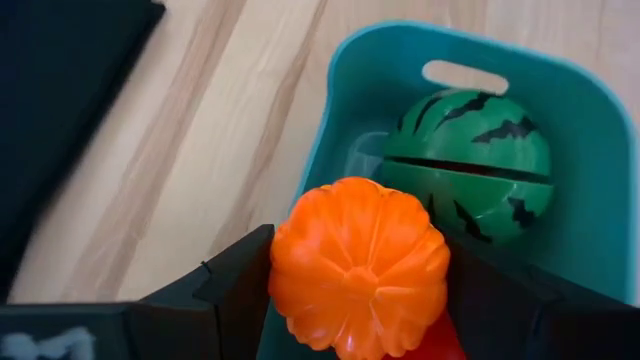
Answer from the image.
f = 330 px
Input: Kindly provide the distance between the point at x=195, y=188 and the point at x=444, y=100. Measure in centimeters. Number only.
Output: 12.0
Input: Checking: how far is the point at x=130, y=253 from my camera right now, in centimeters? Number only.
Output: 15.1
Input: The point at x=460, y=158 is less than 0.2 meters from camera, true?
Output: Yes
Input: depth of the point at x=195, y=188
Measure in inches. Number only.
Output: 6.3
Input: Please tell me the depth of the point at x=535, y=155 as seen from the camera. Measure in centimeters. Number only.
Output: 10.8
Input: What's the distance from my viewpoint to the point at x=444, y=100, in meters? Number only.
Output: 0.120
